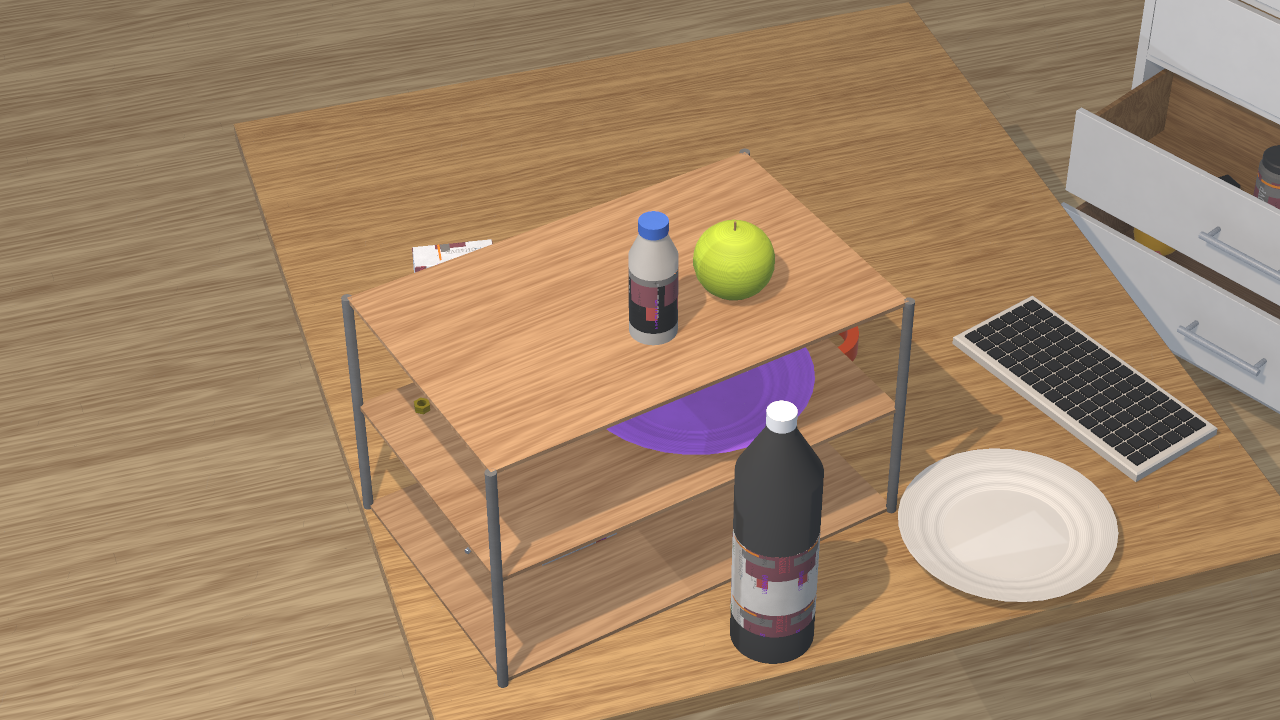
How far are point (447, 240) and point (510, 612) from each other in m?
0.66

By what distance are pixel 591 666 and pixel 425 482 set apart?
256 mm

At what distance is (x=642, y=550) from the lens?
264.3 cm

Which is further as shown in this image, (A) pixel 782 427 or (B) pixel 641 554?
(B) pixel 641 554

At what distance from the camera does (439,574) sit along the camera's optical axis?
2.62 m

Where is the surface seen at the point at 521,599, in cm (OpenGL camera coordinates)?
(-12.6, -25.4, -258.8)

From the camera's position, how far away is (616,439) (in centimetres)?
256.2

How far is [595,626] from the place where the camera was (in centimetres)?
255.8

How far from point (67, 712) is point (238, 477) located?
508 millimetres

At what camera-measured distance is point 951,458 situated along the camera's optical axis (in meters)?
2.73

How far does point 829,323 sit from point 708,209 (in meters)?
0.23

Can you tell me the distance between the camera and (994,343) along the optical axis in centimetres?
289.0

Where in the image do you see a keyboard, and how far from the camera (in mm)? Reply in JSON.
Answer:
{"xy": [1085, 388], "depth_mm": 2825}

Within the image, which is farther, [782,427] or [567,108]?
[567,108]

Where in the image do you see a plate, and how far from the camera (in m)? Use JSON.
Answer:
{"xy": [1008, 525], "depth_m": 2.672}

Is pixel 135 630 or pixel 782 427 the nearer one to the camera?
pixel 782 427

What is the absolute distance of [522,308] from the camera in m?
2.50

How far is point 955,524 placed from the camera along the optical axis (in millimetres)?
2674

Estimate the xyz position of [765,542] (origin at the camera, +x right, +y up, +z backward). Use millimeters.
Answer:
(124, -180, -2413)
